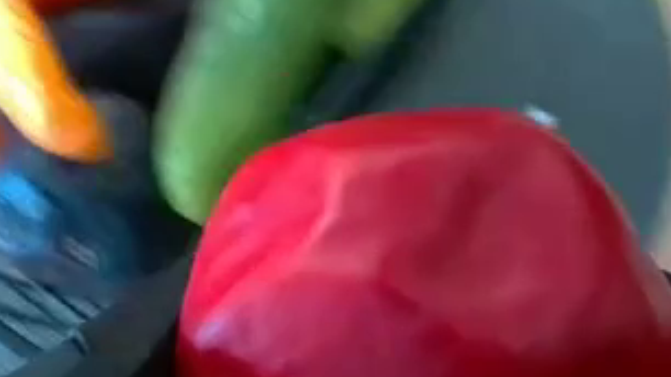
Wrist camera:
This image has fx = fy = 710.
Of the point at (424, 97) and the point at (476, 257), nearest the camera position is the point at (476, 257).
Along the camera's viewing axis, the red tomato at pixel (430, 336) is 6.7 centimetres out.
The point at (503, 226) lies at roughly 7.4 centimetres from the camera.
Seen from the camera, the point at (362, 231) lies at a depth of 7.2 centimetres.
